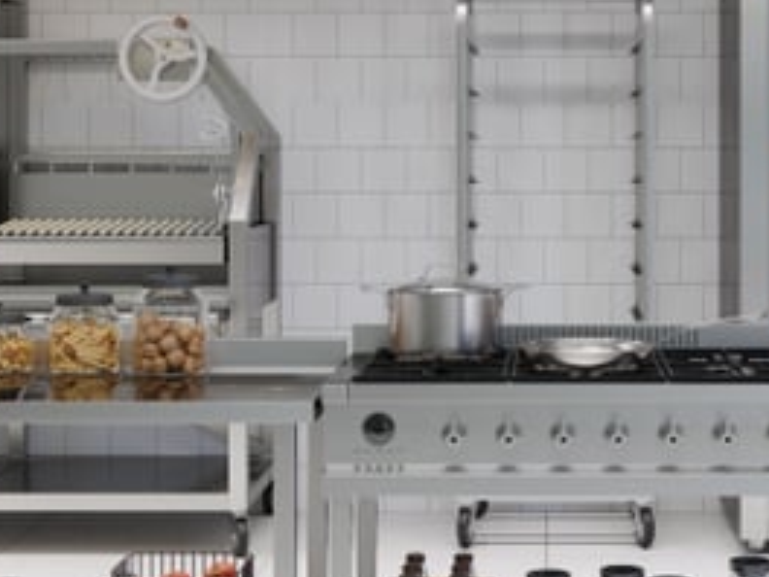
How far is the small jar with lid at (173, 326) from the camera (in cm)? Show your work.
Edges: (168, 285), (168, 380)
Physical size ≈ 19.9 cm
Size in the image = 380 - 285 = 95 px
Focal length ≈ 1860 px
Distance = focal length * physical size / size in the image = 1860 * 19.9 / 95 = 389.6 cm
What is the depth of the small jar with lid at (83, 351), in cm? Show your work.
Edges: (85, 289), (85, 399)
Physical size ≈ 23.1 cm
Size in the image = 399 - 289 = 110 px
Distance = focal length * physical size / size in the image = 1860 * 23.1 / 110 = 390.6 cm
